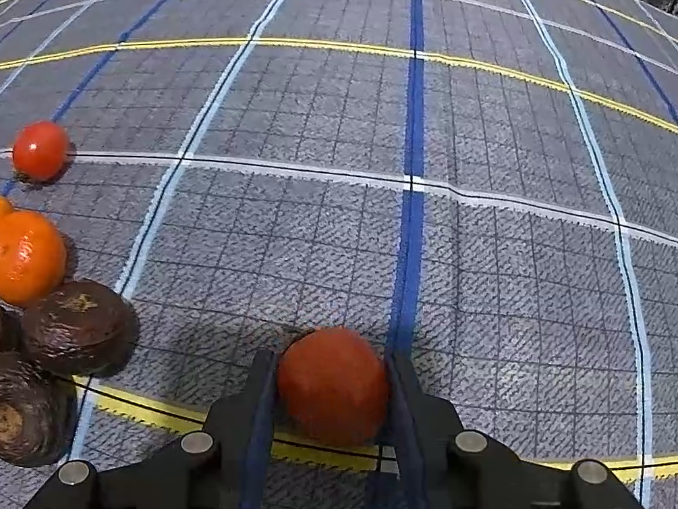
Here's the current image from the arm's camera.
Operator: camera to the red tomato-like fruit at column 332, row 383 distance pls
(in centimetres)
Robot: 10.2 cm.
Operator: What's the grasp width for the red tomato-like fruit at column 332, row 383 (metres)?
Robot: 0.029 m.
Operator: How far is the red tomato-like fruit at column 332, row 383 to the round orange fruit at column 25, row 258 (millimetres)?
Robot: 119 mm.
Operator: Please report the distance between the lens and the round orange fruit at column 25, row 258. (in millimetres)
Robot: 123 mm.
